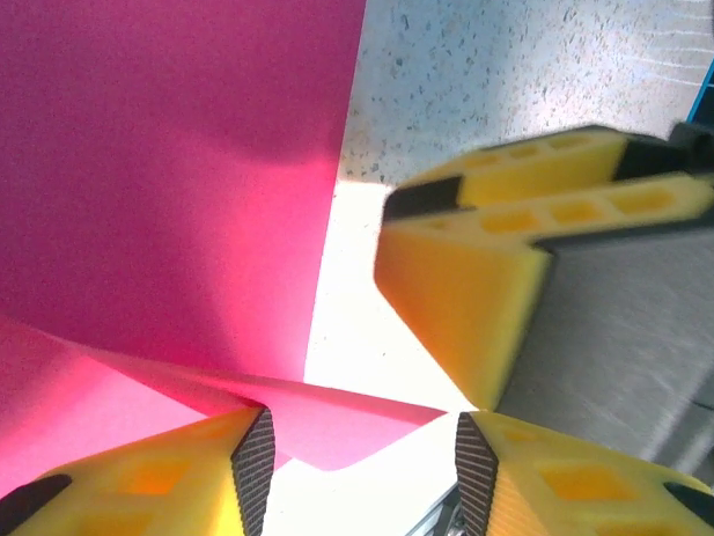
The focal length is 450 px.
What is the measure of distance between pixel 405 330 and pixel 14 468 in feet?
0.467

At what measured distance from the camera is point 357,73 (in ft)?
0.403

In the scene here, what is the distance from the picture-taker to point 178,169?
3.81 inches

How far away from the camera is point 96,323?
0.318 ft

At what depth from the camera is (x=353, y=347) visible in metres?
0.176

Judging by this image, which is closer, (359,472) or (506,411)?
(506,411)

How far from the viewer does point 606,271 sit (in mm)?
72

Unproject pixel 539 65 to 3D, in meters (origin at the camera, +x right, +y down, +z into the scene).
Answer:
(0.081, -0.089, 0.196)

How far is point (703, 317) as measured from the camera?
0.240 feet

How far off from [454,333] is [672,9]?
0.345m

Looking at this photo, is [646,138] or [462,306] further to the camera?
[646,138]

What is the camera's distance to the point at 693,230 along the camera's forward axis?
0.068 m

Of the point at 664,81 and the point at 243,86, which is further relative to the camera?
the point at 664,81

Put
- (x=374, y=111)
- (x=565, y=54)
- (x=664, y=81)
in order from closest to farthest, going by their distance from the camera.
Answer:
(x=374, y=111) → (x=565, y=54) → (x=664, y=81)

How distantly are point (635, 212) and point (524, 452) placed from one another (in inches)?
1.83

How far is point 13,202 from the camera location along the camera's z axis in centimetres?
7.8

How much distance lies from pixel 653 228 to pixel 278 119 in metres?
0.083

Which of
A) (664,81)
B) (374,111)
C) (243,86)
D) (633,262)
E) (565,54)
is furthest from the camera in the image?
(664,81)

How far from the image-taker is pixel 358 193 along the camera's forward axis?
0.467ft

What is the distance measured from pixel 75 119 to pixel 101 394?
0.203 ft

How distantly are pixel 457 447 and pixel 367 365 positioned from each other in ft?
0.320

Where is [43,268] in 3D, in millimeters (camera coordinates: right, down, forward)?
(-60, 0, 85)

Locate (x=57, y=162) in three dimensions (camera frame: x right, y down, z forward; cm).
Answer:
(-5.4, -1.9, 8.0)
